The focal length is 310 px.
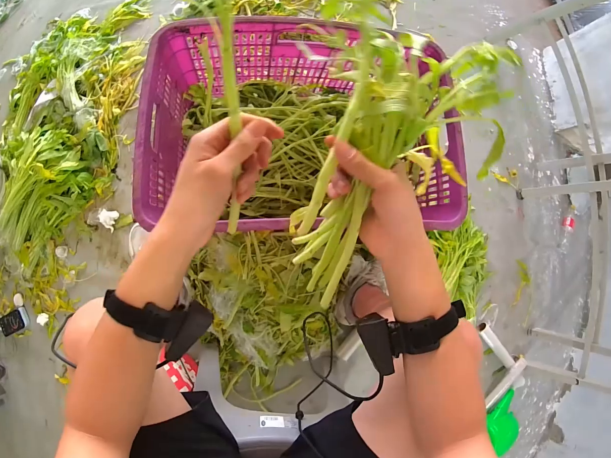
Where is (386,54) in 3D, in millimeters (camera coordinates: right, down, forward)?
(90, -193, 293)

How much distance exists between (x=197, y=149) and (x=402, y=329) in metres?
0.274

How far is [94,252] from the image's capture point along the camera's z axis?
0.800 m

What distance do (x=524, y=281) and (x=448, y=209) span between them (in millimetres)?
772

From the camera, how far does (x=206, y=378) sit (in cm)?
64.8

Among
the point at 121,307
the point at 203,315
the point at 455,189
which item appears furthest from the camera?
the point at 455,189

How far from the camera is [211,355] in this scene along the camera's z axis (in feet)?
2.452

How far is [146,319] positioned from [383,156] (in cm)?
27.8

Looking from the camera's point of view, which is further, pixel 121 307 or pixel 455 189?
pixel 455 189

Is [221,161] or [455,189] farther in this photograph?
[455,189]

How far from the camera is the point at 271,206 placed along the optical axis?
78.8cm

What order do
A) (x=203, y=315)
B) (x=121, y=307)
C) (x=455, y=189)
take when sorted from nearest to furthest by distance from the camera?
(x=121, y=307), (x=203, y=315), (x=455, y=189)

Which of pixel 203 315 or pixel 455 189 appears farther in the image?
pixel 455 189

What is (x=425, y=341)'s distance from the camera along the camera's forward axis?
0.288m

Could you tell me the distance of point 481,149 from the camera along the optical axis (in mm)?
991

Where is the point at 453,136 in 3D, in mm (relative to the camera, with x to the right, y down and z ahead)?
(302, -194, 566)

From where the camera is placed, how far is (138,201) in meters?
0.463

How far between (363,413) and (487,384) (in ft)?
3.159

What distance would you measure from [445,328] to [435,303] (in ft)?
0.099

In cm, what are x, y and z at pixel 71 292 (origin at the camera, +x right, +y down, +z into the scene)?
(-76.4, 19.2, 78.5)

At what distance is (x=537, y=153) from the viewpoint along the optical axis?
3.454 feet

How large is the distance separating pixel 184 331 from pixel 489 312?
1082 millimetres

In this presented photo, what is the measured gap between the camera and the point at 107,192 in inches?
31.85
